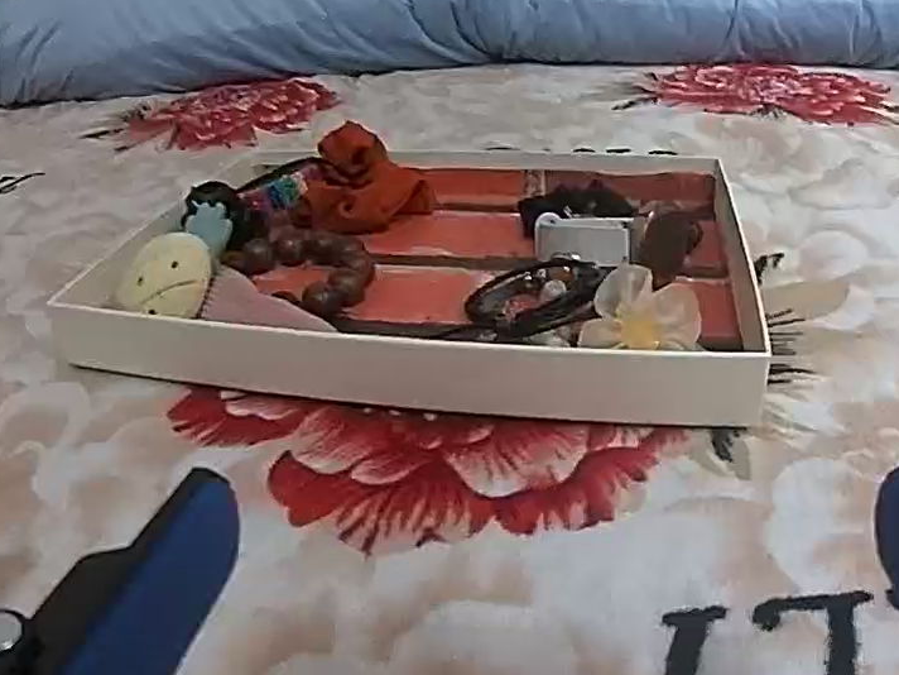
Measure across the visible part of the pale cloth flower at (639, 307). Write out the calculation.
True span ≈ 4.7 cm
Opposite edges: (595, 305), (699, 311)
Span in pixels = √((699 − 595)² + (311 − 305)²) = 104 px
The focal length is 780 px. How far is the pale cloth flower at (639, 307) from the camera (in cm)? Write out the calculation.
Distance = focal length × true span ÷ span in pixels = 780 × 4.7 ÷ 104 = 35.2 cm
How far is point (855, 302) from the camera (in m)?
0.379
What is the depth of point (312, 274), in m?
0.422
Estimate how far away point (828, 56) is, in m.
0.877
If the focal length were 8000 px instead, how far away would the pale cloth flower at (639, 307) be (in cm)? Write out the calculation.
Distance = focal length × true span ÷ span in pixels = 8000 × 4.7 ÷ 104 = 361.5 cm
